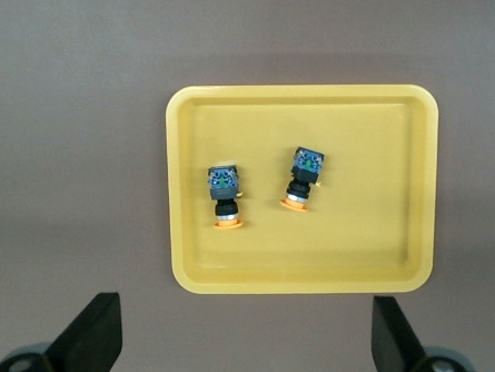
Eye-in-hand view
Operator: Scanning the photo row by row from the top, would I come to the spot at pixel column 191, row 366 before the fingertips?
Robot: No.
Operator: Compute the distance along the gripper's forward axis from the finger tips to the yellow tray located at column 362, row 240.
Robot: Roughly 40.0 centimetres ahead of the tips.
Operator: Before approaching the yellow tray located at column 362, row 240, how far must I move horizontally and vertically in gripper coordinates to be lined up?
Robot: The in-plane displacement from the gripper axis to the yellow tray located at column 362, row 240 amounts to 12.5 centimetres right and 10.8 centimetres down.
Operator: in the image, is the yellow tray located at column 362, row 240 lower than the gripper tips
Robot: No.
